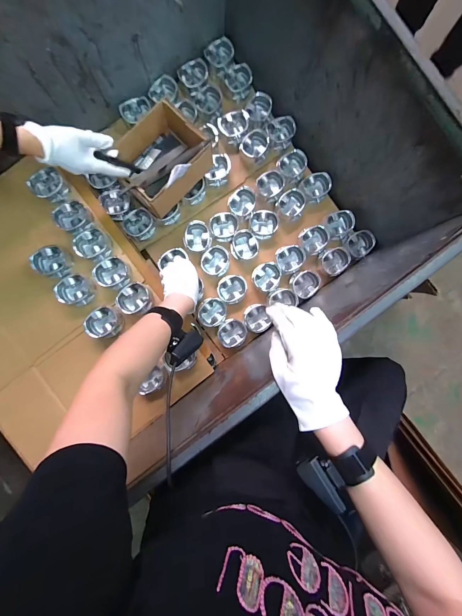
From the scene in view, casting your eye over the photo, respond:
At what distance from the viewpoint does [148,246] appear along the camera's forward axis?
73.6cm

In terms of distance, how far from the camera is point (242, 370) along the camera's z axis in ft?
1.727

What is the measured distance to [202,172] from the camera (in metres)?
0.674

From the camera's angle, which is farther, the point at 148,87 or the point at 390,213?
the point at 148,87

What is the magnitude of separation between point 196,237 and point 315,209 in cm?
34.4

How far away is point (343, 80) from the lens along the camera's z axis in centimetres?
52.8

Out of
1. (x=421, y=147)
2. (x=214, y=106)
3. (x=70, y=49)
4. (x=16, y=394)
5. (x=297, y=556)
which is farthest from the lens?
(x=214, y=106)

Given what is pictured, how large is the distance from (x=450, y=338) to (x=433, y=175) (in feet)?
2.711

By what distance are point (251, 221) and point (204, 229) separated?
0.127 meters

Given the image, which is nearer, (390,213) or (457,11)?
(390,213)

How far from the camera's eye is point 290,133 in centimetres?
71.3

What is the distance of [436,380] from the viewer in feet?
3.476

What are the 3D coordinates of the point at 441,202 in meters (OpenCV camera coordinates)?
(0.392, -0.196, 0.508)

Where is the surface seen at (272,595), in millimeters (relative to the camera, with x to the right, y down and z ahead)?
(29, 199, 189)

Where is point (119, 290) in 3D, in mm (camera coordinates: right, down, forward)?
(-259, -42, 633)

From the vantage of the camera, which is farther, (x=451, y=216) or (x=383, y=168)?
(x=383, y=168)

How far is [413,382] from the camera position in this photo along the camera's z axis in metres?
1.070

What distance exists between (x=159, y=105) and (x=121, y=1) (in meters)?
0.165

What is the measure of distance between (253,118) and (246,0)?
0.723 feet

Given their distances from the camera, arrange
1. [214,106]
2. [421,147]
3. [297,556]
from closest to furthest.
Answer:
[297,556], [421,147], [214,106]

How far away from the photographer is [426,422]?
3.467 ft

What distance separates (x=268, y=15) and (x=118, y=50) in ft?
1.081

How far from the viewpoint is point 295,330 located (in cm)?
37.4
